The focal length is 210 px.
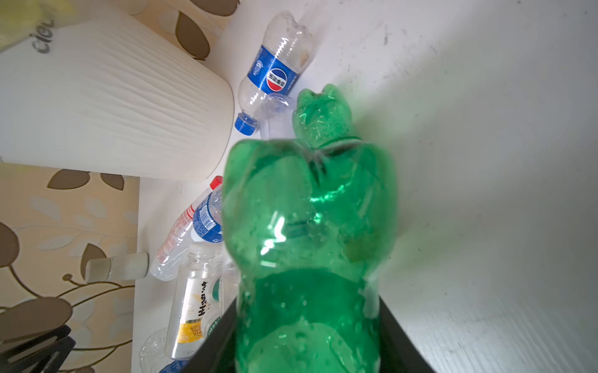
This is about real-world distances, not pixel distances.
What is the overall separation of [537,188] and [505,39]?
0.108 m

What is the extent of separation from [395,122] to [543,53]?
10.1cm

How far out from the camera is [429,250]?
0.168m

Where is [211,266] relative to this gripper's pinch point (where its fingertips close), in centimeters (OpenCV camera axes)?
(-15.0, 7.6, 23.5)

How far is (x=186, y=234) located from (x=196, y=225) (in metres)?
0.078

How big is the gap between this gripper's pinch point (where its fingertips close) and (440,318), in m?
0.129

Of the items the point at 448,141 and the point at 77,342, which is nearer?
the point at 448,141

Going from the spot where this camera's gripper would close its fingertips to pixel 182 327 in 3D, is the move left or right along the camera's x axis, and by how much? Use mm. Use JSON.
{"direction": "left", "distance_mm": 178}

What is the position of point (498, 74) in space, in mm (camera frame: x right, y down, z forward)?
(144, -75, 157)

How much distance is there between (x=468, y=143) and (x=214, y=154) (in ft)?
1.215

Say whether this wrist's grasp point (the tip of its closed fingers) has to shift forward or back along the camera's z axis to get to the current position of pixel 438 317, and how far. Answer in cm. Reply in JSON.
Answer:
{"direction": "forward", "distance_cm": 6.4}

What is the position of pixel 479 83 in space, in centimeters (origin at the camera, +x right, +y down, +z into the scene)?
(13.5, -7.2, 16.4)

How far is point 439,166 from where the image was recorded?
0.173m

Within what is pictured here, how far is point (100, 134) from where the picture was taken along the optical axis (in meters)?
0.268

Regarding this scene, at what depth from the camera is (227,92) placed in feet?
1.318

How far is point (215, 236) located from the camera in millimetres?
293

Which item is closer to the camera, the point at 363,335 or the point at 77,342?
the point at 363,335

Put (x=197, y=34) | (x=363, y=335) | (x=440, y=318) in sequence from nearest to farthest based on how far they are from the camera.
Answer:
(x=363, y=335)
(x=440, y=318)
(x=197, y=34)

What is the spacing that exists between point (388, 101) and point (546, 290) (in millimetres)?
172

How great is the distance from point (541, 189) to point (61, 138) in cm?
46.1

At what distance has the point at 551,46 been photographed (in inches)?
5.59

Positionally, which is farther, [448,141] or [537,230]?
[448,141]

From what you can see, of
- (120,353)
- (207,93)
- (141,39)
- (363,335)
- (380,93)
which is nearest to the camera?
(363,335)

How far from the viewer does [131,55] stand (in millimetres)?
273

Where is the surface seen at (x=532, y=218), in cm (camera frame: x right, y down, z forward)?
(14.6, 2.3, 13.5)

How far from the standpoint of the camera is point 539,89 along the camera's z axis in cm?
14.2

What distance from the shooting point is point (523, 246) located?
136 millimetres
